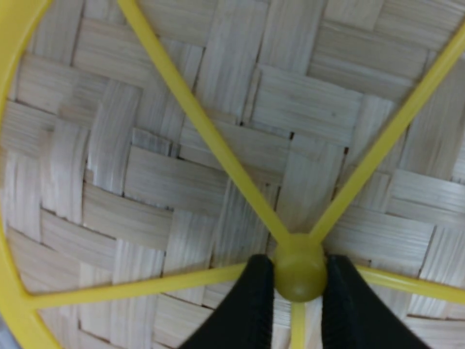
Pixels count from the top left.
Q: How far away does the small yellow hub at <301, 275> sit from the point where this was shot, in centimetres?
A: About 10.7 cm
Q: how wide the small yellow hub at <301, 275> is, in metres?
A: About 0.013 m
